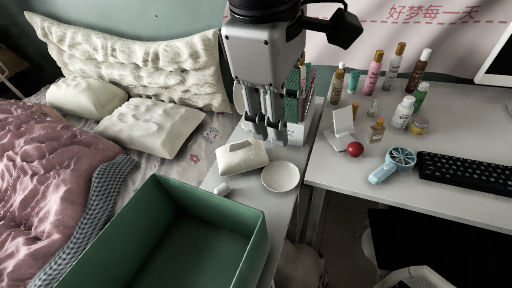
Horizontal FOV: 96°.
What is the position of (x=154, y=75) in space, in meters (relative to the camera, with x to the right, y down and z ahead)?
(-0.609, -0.411, 1.384)

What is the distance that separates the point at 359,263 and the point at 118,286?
113.7 centimetres

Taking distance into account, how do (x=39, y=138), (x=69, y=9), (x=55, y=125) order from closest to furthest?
(x=39, y=138) < (x=55, y=125) < (x=69, y=9)

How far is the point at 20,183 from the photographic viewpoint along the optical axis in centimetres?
100.1

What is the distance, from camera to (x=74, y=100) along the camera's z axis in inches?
56.18

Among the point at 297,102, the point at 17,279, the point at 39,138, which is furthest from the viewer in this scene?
the point at 39,138

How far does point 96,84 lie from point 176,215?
1225 millimetres

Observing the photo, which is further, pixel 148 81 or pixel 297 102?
pixel 148 81

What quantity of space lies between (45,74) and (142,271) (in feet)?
8.217

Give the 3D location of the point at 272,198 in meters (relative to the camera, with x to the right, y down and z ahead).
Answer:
(0.051, 0.167, 0.707)

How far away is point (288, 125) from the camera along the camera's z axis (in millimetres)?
781

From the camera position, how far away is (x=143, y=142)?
3.891 feet

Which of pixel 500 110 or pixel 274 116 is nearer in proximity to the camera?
pixel 274 116

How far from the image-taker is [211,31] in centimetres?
112.9

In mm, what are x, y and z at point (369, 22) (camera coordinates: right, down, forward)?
(449, -481, 913)

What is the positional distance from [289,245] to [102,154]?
3.295ft

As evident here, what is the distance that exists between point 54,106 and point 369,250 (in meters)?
2.015

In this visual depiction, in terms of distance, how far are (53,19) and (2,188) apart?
122.4 cm

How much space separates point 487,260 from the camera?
0.649m

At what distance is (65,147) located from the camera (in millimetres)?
1035

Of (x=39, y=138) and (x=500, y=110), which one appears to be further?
(x=39, y=138)

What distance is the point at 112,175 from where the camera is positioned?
3.622 feet

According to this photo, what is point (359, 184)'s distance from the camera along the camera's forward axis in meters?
0.697
